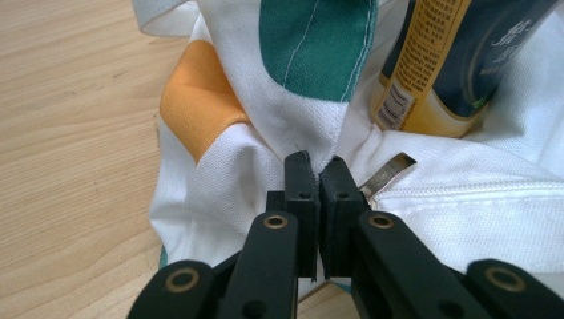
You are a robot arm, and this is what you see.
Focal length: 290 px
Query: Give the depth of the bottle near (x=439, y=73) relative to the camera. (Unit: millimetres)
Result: ~125 millimetres
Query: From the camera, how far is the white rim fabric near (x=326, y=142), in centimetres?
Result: ~9.5 centimetres
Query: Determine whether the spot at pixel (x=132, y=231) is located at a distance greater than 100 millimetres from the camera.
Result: yes
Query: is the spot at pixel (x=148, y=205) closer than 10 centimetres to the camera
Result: no
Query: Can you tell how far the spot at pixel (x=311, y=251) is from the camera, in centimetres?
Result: ~8.1 centimetres
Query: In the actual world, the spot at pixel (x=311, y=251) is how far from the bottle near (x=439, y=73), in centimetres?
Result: ~9.8 centimetres
